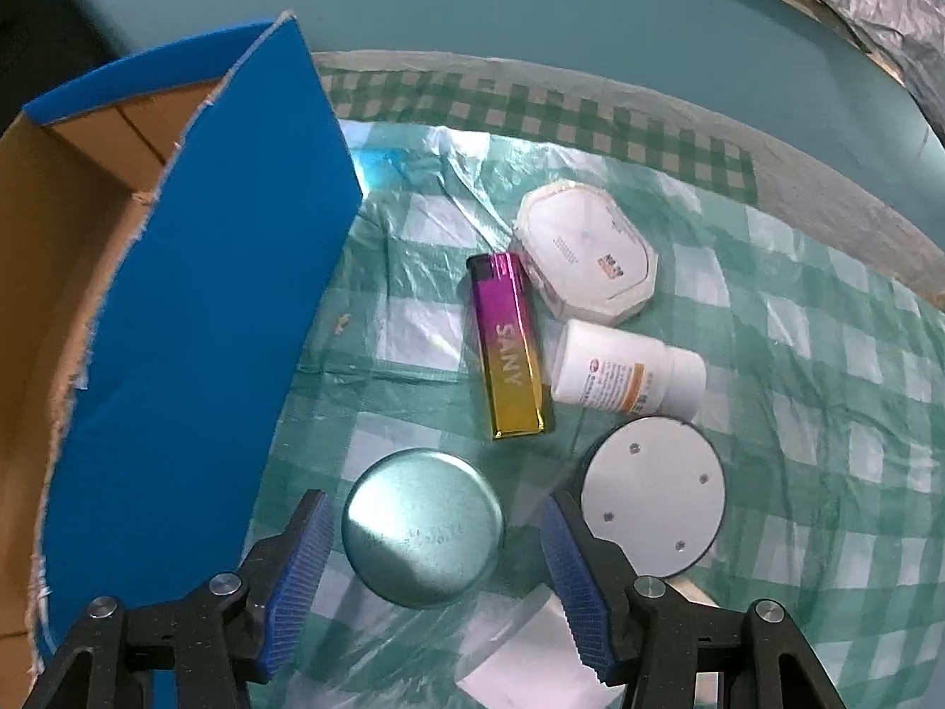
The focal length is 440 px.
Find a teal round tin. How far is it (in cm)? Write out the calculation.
Pixel: (423, 519)
Edges: (377, 462), (466, 591)
Span in the image = sqrt((466 - 377)^2 + (591 - 462)^2) = 157 px
Real span ≈ 4.0 cm
Depth = focal length * real span / span in the image = 440 * 4.0 / 157 = 11.2 cm
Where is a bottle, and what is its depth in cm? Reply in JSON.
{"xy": [604, 369], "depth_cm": 14.6}
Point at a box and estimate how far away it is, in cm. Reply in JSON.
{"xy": [135, 263], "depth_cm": 8.2}
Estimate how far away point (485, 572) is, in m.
0.103
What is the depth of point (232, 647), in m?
0.062
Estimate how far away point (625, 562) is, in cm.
8.4
